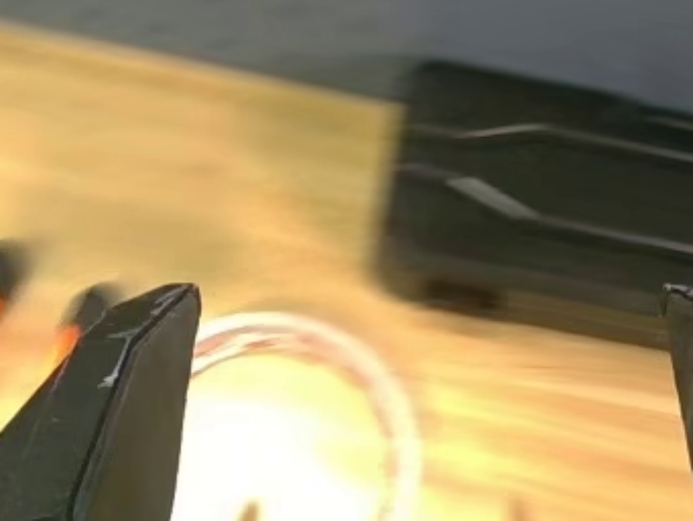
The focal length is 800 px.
Out of the spot at 226,76 and the spot at 557,178, closest to the camera is the spot at 557,178.
The distance of the spot at 43,169 from the spot at 226,76 is about 7.3 cm.
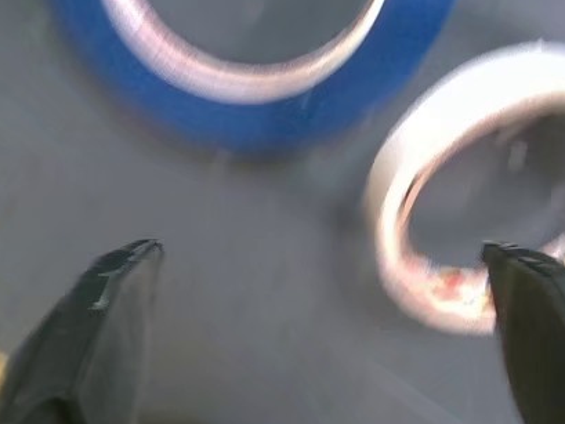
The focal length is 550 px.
Out of the spot at 358,362 and the spot at 89,180, closest to the camera is the spot at 89,180.
The distance of the spot at 433,323 from the spot at 89,180 is about 15.1 cm.
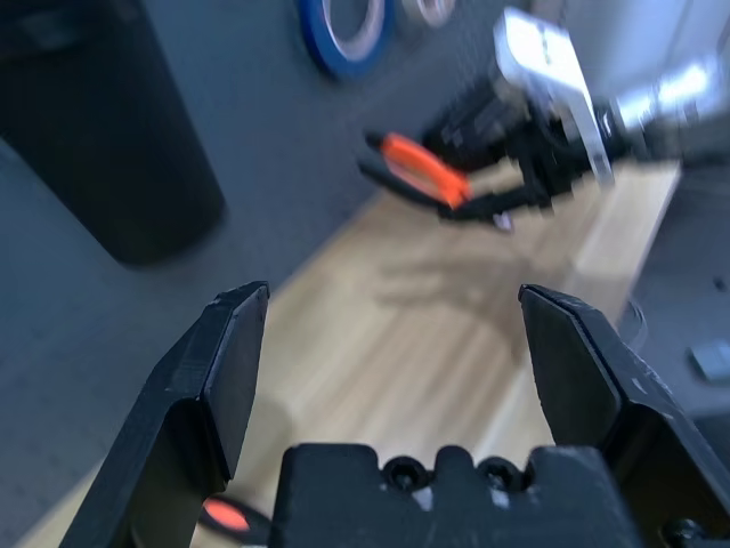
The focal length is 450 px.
Out of the spot at 172,86 and the spot at 257,295, closest to the camera is the spot at 257,295.
The distance of the spot at 353,209 from the spot at 102,380 is about 29.5 cm.
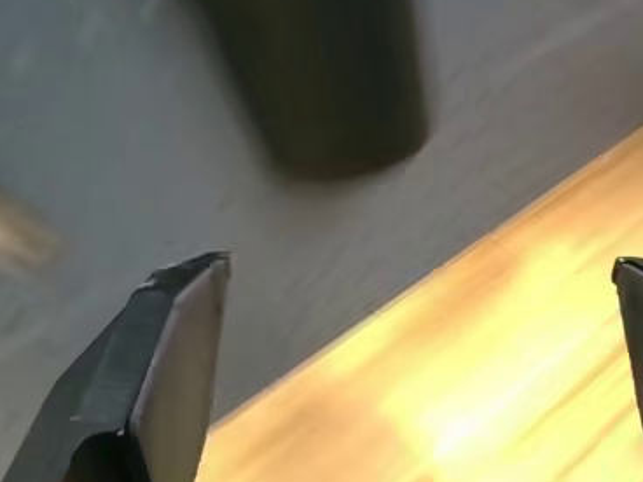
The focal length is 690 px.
Out of the spot at 619,397 and the spot at 103,48, closest to the camera is the spot at 103,48.
The distance of the spot at 313,18 from the spot at 327,114 is about 3.0 cm.
